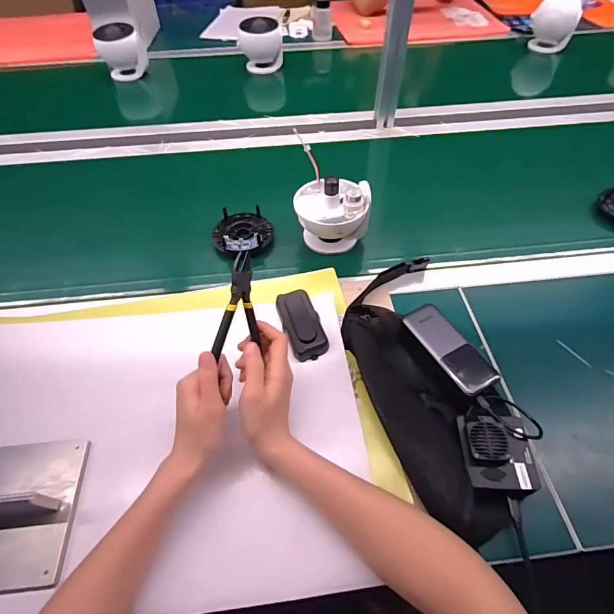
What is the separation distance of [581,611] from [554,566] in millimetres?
100

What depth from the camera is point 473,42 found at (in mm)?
1248

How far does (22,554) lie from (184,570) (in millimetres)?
165

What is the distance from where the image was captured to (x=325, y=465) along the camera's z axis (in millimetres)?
396

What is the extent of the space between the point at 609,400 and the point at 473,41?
125.7cm

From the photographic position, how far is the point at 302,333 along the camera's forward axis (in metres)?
0.51

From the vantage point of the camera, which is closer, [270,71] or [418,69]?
[270,71]

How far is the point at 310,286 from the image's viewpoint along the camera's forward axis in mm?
575

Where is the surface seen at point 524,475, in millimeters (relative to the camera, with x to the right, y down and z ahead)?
(225, 175, 394)

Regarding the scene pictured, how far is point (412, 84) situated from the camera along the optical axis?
1393 mm

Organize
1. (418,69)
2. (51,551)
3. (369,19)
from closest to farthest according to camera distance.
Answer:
(51,551) < (369,19) < (418,69)

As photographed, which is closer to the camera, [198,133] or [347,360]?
[347,360]

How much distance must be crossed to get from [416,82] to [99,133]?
108.5cm

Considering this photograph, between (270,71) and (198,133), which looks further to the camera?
(270,71)

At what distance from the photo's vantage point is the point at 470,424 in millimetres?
419

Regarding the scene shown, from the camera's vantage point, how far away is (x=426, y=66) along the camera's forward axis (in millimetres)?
1347

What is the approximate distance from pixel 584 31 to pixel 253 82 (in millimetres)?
1205

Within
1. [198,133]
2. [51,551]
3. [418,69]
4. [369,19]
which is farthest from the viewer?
[418,69]

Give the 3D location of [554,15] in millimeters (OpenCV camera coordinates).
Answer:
(684, -807, 1053)

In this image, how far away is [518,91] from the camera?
1.20m

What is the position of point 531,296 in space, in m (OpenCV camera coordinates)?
(0.339, -0.016, 0.575)

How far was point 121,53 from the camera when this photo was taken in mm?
1010

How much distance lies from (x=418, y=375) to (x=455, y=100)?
1272mm
